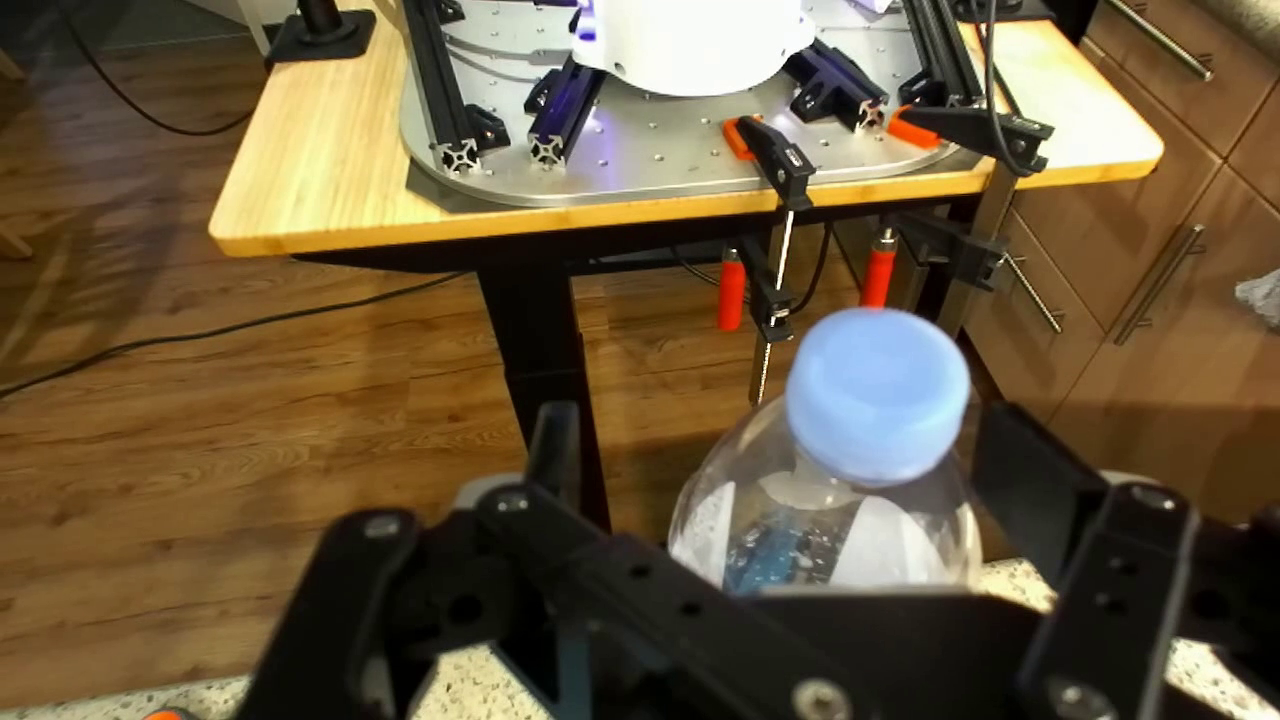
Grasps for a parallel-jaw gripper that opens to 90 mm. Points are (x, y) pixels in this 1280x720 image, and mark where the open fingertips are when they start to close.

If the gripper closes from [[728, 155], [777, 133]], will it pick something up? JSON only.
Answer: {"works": true}

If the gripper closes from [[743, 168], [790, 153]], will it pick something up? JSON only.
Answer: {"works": true}

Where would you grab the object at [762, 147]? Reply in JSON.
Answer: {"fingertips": [[734, 167], [821, 173]]}

